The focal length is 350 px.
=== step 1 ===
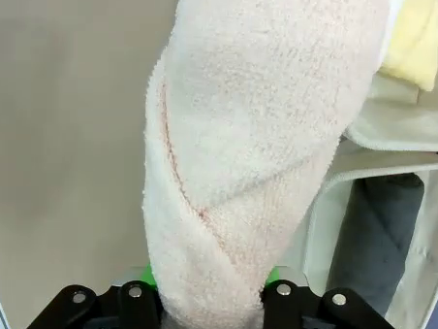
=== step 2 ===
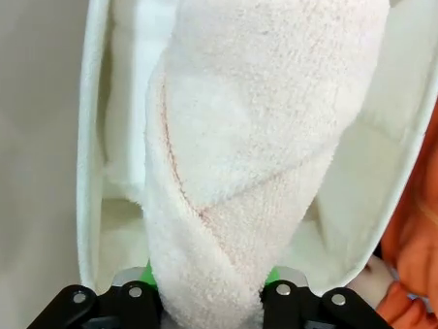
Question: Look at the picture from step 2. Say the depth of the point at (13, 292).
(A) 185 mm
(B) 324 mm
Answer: B

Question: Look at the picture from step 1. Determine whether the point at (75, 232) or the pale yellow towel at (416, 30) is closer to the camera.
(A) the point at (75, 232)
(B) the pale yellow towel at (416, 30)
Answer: B

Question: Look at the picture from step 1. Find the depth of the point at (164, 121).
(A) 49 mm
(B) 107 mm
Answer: B

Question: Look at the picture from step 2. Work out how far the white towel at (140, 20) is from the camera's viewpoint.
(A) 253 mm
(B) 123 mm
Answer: A

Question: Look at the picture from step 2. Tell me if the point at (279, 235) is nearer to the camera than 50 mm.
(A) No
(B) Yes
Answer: A

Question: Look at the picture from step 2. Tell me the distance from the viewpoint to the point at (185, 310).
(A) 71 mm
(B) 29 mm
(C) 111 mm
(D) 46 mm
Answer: C

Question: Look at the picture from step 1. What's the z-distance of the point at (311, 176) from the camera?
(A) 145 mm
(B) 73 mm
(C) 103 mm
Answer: C

